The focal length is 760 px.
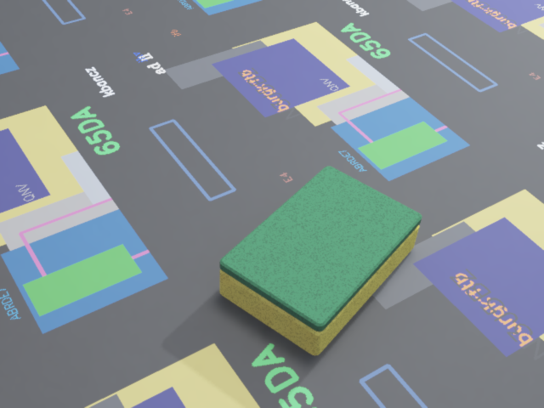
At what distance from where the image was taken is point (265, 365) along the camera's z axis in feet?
1.15

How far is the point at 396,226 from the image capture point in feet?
1.26

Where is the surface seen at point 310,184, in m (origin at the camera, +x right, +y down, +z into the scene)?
(0.021, -0.010, 0.403)

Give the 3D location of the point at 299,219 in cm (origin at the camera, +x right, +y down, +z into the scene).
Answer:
(1.4, 0.8, 38.4)

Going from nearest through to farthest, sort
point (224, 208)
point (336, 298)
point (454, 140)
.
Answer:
point (336, 298), point (224, 208), point (454, 140)

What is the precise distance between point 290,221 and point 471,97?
0.20 meters

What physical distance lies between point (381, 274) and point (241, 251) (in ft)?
0.23

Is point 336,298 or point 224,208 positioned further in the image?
point 224,208

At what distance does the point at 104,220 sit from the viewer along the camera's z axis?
41.2cm

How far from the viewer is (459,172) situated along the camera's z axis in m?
0.46

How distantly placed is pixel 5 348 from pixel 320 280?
0.15 meters

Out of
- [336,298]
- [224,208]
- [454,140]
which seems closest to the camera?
[336,298]

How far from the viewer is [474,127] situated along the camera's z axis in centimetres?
48.8

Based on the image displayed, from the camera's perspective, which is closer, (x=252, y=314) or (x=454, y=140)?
(x=252, y=314)

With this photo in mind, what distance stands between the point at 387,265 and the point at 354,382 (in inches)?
2.50

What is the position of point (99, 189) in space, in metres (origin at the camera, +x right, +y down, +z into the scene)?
(-0.098, -0.008, 0.429)

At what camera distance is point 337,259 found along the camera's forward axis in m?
0.37

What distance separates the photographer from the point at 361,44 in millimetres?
552

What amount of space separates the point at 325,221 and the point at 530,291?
11.3cm

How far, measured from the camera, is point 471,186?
0.45 m

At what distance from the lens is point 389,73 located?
0.53 metres

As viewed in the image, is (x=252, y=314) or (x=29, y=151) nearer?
(x=252, y=314)

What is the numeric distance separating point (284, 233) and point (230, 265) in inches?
1.34
